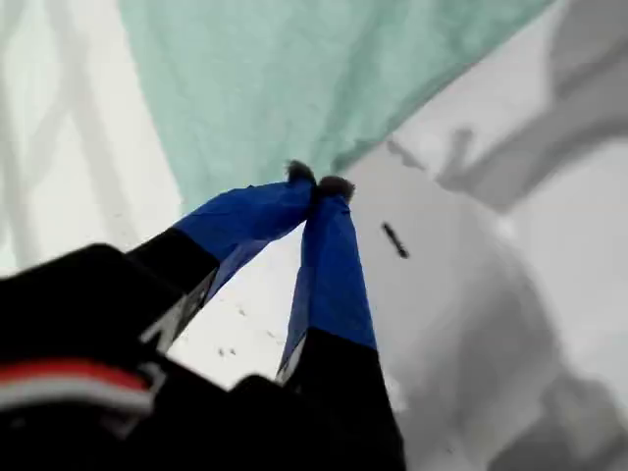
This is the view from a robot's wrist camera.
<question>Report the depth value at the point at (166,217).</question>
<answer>Estimated at 330mm.</answer>
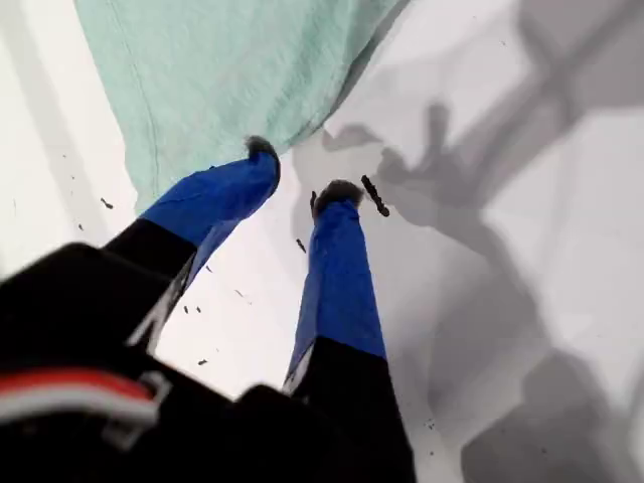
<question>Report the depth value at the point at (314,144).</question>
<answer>Estimated at 202mm.</answer>
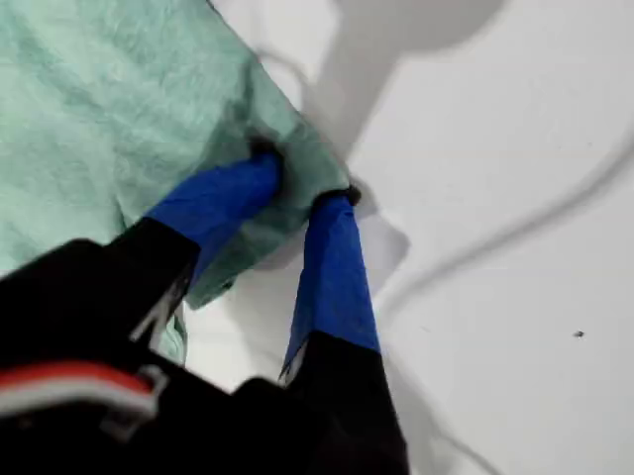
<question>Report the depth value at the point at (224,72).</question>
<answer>Estimated at 166mm.</answer>
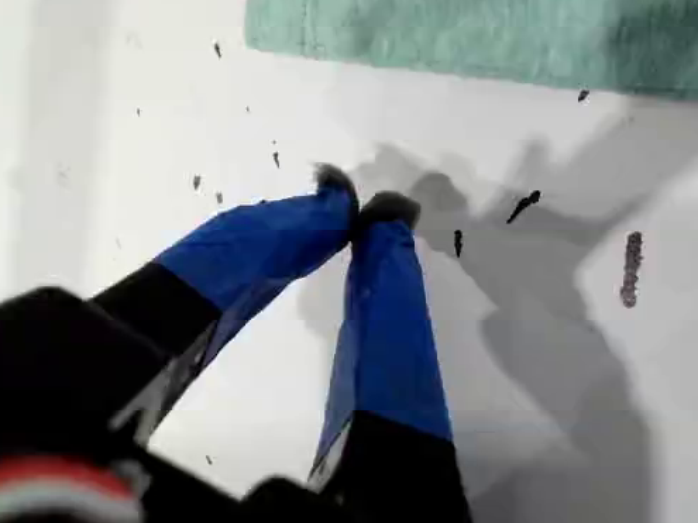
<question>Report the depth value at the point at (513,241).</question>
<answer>Estimated at 179mm.</answer>
